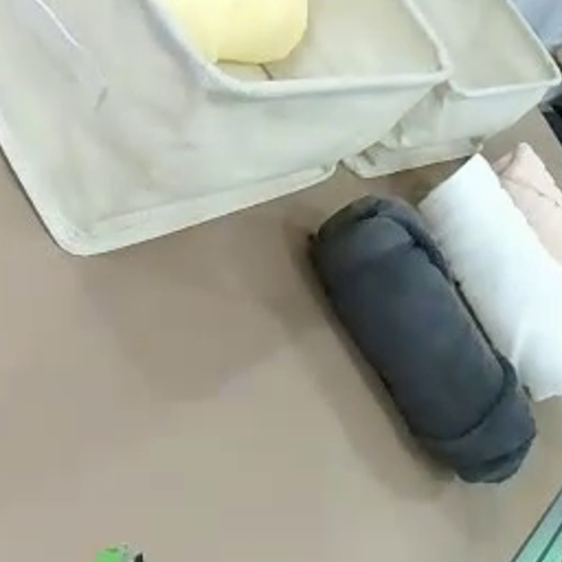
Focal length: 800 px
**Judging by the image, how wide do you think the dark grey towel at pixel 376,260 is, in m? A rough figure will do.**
0.07m.

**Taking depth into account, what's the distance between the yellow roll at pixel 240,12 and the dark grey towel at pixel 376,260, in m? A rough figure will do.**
0.20m.

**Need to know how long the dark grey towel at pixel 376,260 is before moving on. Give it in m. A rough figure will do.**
0.21m.

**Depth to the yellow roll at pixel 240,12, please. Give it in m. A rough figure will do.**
0.52m.

